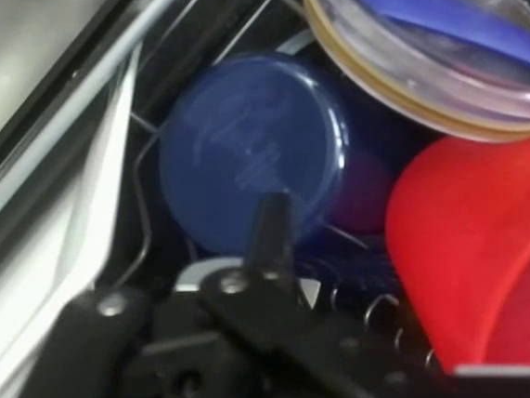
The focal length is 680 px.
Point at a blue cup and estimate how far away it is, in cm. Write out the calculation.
Location: (274, 129)
Edges: (162, 131), (389, 192)
Apparent size = √((389 − 162)² + (192 − 131)²) = 235 px
True size ≈ 6.7 cm
Distance = focal length × true size / apparent size = 680 × 6.7 / 235 = 19.4 cm
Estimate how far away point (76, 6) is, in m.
0.453
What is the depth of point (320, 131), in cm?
17.9
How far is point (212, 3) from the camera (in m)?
0.283
